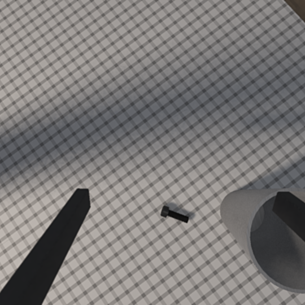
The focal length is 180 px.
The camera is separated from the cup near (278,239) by two hundred eighteen millimetres.
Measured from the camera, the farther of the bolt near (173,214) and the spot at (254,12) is the spot at (254,12).
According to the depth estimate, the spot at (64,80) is two hundred seventy-five millimetres from the camera.
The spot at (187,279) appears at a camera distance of two hundred forty-nine millimetres.
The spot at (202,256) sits two hundred fifty-two millimetres from the camera.
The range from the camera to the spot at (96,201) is two hundred fifty-nine millimetres.
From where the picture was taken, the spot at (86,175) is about two hundred sixty-two millimetres away.
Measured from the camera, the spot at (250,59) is two hundred seventy-eight millimetres away.
